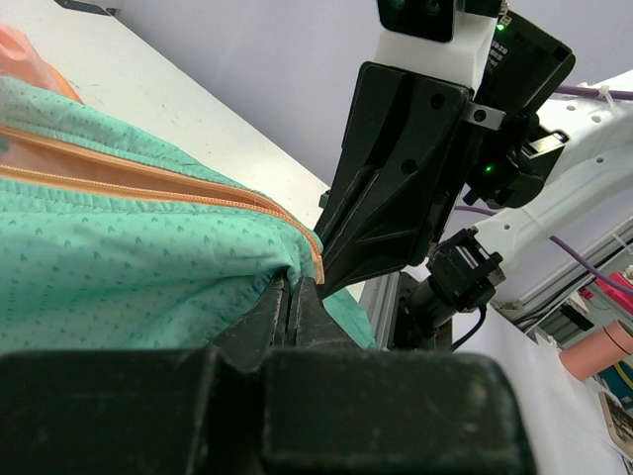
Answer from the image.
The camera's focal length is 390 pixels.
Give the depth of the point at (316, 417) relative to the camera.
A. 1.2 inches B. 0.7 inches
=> A
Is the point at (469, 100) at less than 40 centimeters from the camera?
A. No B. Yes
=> B
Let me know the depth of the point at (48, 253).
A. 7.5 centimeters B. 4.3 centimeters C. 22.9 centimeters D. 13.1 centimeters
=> D
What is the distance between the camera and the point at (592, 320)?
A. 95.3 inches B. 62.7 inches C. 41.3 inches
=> C
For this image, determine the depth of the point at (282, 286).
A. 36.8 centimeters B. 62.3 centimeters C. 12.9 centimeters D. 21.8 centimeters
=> C
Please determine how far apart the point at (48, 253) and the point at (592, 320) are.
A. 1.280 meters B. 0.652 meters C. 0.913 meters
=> A
